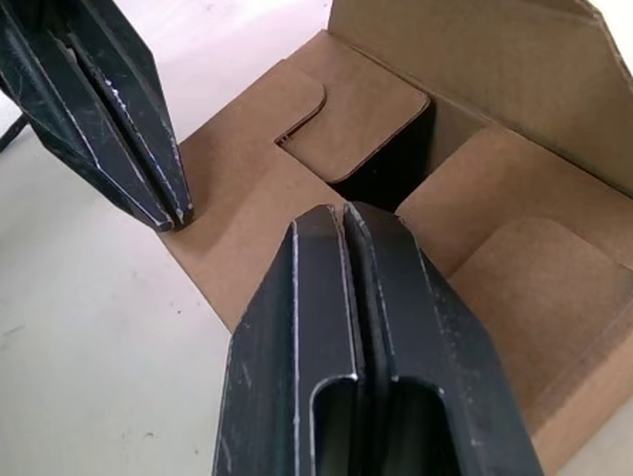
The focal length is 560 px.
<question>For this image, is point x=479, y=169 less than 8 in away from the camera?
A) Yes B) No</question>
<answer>A</answer>
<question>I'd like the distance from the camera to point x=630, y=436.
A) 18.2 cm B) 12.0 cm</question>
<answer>B</answer>
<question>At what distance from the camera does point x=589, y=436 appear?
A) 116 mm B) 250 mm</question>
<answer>A</answer>
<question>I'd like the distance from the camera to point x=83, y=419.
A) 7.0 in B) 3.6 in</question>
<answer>A</answer>
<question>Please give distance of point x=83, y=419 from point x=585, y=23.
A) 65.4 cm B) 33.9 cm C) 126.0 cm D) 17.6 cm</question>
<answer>D</answer>
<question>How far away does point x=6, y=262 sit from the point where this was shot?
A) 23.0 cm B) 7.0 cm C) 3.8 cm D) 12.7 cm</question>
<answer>A</answer>
